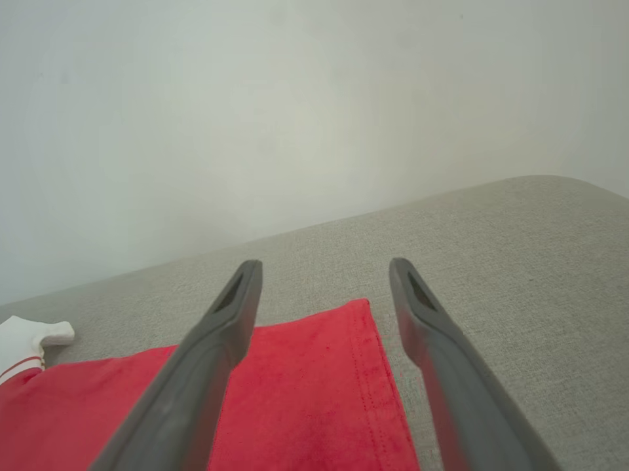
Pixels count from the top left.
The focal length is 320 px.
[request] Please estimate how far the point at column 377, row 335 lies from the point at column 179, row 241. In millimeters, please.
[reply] Roughly 454 millimeters.
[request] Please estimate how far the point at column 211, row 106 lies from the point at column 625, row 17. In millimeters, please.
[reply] Roughly 617 millimeters.
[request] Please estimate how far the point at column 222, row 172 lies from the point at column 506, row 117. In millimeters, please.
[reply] Roughly 460 millimeters.
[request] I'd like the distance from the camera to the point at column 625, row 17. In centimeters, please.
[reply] Roughly 41.1 centimeters.
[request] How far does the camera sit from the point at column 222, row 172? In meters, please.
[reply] Roughly 0.521 meters.
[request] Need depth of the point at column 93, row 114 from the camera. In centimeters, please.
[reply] Roughly 47.6 centimeters.
